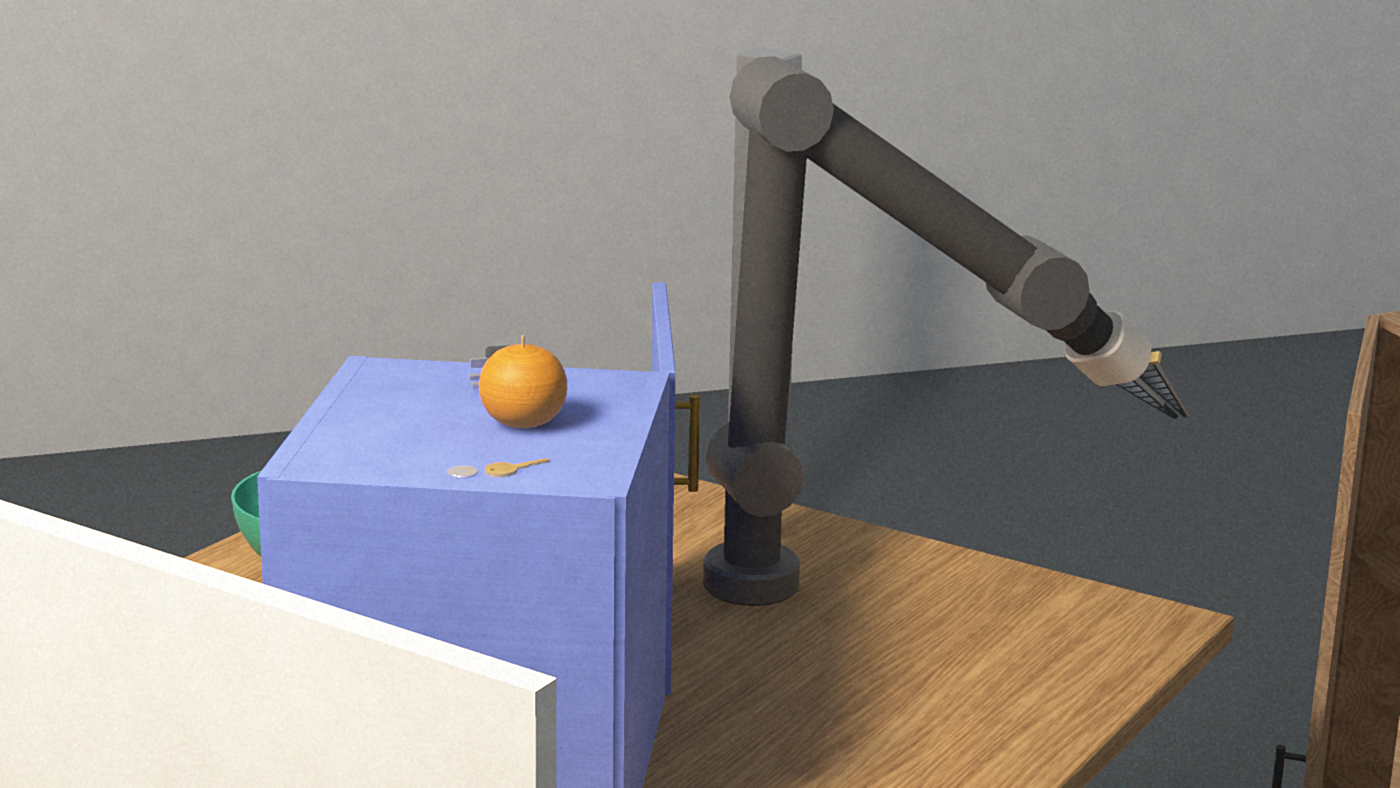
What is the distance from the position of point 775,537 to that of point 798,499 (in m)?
2.369

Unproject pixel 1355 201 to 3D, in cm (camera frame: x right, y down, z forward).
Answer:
(164.3, -48.3, 580.8)

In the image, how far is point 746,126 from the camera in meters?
2.309

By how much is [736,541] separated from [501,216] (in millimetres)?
2781

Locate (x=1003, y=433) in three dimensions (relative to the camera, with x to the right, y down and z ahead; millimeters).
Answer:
(678, 88, 5171)

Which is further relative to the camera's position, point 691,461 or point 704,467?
point 704,467

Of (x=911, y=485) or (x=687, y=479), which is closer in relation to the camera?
(x=687, y=479)

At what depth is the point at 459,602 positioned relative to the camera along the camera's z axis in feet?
6.105

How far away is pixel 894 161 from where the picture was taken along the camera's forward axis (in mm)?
2301

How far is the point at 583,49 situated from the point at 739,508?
9.150 ft

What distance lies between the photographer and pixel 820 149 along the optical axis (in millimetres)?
2281

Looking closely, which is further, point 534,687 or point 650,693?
point 650,693

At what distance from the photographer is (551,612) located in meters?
1.856

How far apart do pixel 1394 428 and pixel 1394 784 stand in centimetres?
61.4

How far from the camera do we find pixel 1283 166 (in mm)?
5706

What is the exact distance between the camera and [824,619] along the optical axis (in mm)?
2386

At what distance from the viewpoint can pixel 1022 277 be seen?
234.2 centimetres

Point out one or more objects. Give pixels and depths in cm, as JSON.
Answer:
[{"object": "key", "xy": [510, 467], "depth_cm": 186.6}]
